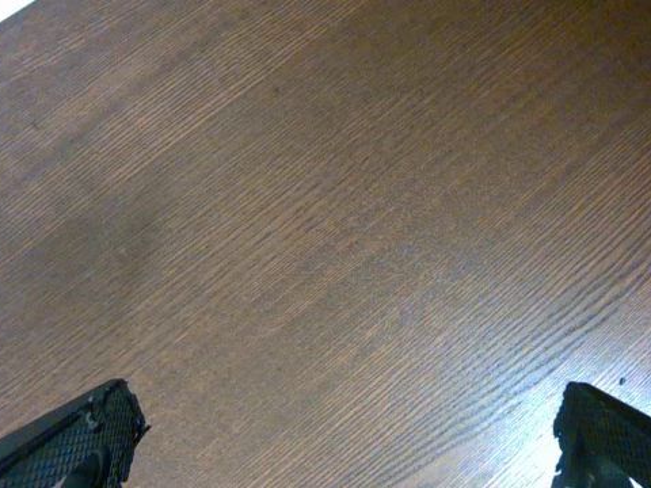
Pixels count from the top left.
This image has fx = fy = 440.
In this image, the depth of point (48, 67) is roughly 32 cm.
The distance from the camera to point (101, 170) comes out to 31 cm.
The depth of point (380, 392) is 27 cm.
The range from the camera to point (552, 105) is 30 cm.
